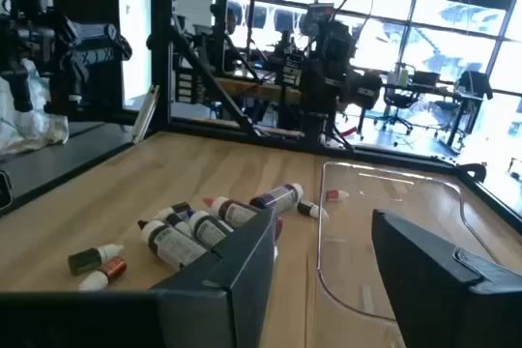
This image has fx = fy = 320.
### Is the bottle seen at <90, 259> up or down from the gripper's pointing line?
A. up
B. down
B

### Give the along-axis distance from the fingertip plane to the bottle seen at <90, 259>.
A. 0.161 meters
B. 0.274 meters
A

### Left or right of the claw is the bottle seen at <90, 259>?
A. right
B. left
B

